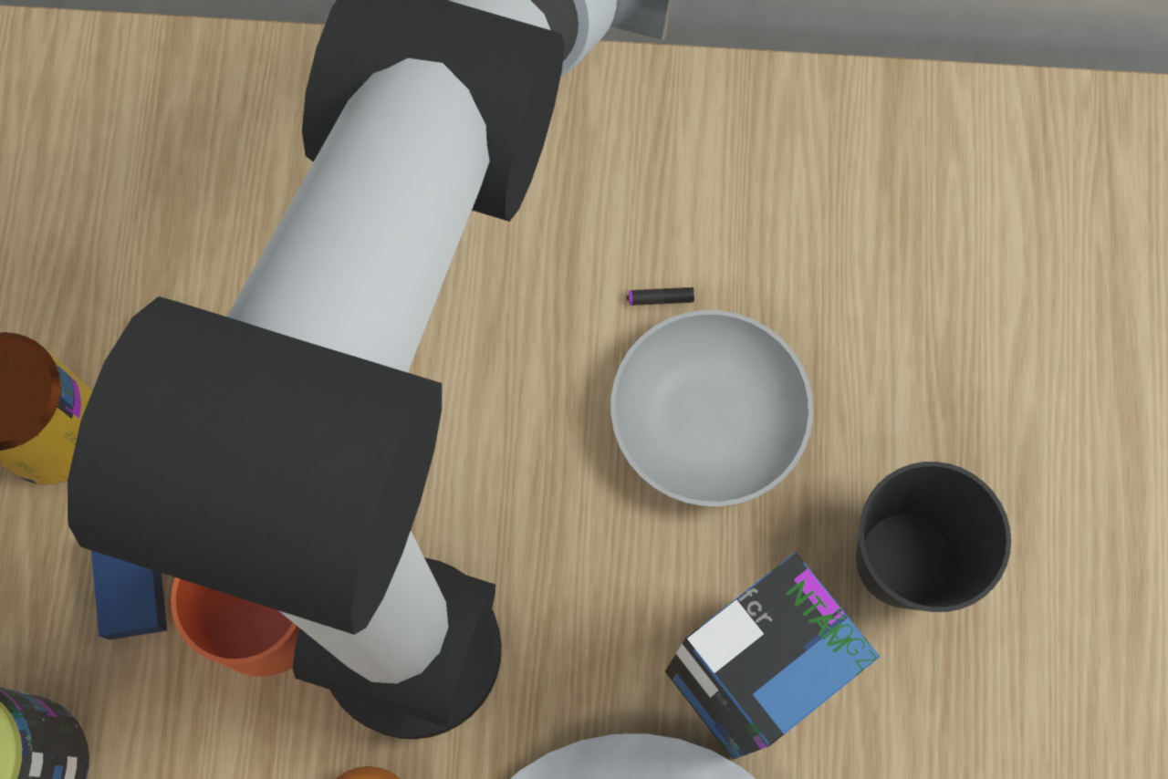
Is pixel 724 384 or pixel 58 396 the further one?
pixel 724 384

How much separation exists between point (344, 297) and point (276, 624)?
0.546 m

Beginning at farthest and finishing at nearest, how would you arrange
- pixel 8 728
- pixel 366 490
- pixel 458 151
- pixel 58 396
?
1. pixel 58 396
2. pixel 8 728
3. pixel 458 151
4. pixel 366 490

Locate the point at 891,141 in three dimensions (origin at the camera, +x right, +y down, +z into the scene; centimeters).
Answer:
(21.4, -17.3, 114.8)

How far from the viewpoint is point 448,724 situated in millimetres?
926

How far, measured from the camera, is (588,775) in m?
1.022

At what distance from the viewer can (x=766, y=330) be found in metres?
1.073

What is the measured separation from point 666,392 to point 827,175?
0.194 metres

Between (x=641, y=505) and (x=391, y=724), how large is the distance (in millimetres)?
215

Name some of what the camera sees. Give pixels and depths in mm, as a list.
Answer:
- battery (661, 296): 1107 mm
- box (769, 659): 857 mm

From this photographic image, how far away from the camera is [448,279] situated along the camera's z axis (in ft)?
3.674

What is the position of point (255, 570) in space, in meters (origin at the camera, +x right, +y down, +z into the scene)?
(-0.100, 0.055, 0.498)

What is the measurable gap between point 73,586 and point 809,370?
505mm

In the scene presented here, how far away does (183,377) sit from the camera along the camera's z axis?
49.5cm

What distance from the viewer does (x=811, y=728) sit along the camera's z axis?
1.045 meters

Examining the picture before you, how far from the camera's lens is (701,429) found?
1.090 meters

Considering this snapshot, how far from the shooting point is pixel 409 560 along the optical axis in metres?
0.684

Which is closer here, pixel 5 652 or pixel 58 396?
pixel 58 396
